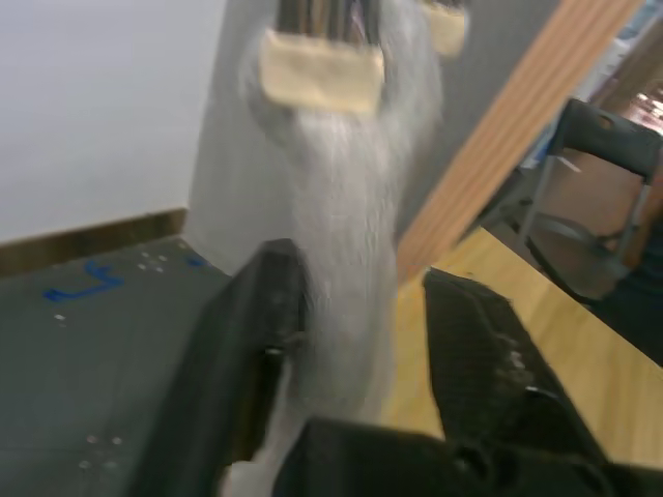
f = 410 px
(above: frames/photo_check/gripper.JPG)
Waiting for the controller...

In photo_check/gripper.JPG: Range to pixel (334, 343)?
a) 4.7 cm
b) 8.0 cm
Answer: b) 8.0 cm
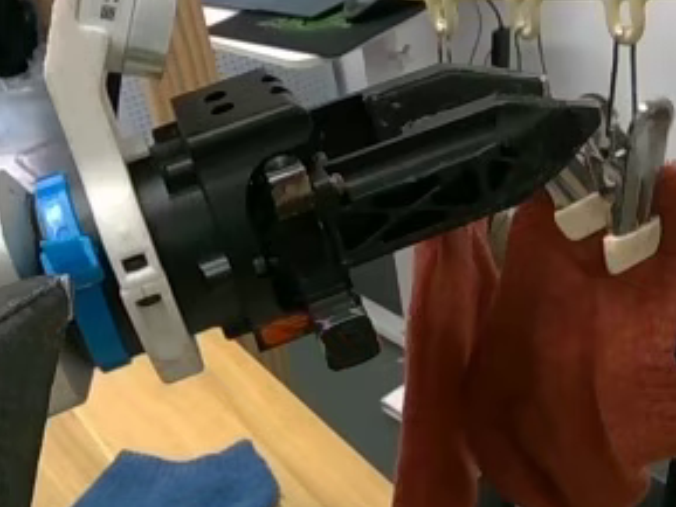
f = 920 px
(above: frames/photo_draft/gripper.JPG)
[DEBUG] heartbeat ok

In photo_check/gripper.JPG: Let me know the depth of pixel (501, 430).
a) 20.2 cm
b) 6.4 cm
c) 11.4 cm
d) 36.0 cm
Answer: b) 6.4 cm
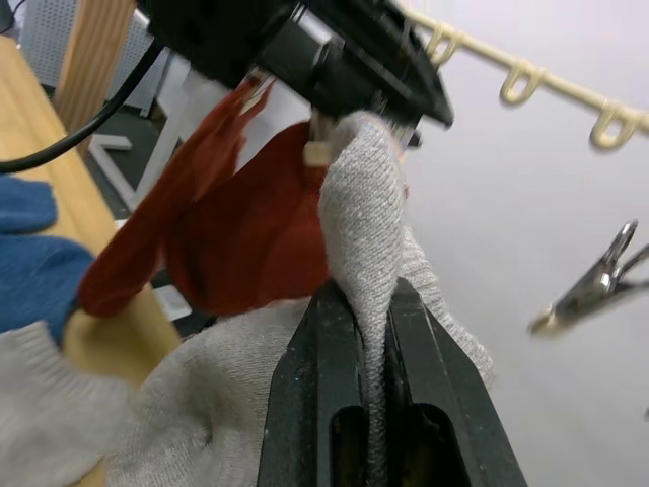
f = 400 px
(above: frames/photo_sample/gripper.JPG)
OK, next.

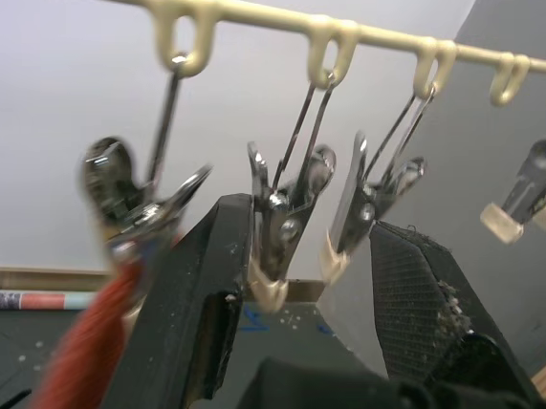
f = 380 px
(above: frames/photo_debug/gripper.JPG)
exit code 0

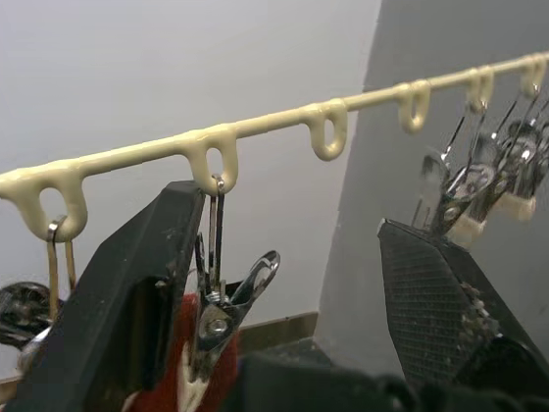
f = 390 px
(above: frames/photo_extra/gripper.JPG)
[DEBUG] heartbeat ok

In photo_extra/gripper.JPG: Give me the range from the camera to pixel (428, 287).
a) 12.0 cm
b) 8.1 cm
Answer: b) 8.1 cm
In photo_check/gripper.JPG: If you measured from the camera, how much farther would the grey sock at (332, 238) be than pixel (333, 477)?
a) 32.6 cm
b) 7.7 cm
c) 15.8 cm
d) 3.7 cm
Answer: d) 3.7 cm
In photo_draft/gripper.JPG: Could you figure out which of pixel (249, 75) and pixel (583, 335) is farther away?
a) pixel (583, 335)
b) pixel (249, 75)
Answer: a) pixel (583, 335)
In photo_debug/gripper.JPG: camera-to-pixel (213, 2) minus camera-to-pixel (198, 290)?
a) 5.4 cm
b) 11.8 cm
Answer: a) 5.4 cm
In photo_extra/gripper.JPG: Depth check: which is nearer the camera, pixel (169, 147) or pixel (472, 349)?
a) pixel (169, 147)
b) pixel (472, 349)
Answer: b) pixel (472, 349)
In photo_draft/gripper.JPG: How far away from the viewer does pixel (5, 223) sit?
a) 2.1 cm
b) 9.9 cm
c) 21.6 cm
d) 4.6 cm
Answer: c) 21.6 cm
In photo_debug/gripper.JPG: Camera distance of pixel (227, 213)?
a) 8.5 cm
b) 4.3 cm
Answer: a) 8.5 cm
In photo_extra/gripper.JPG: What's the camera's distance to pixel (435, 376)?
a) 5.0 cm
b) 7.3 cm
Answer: b) 7.3 cm
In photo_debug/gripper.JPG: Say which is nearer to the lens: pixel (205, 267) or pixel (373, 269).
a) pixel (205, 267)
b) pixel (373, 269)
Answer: a) pixel (205, 267)
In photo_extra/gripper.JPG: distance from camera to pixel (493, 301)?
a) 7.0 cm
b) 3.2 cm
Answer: a) 7.0 cm
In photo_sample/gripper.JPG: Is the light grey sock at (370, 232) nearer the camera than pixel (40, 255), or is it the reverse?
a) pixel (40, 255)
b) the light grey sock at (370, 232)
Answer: b) the light grey sock at (370, 232)
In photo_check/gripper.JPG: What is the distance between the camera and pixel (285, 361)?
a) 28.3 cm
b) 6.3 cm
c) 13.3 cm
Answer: b) 6.3 cm
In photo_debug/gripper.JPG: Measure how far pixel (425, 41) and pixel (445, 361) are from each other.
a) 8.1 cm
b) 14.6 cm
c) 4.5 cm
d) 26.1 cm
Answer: b) 14.6 cm
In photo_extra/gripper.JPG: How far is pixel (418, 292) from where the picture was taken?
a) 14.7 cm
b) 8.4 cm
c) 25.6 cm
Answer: b) 8.4 cm
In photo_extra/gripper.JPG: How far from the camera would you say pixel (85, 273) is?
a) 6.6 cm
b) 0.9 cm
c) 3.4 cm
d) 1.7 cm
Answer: a) 6.6 cm
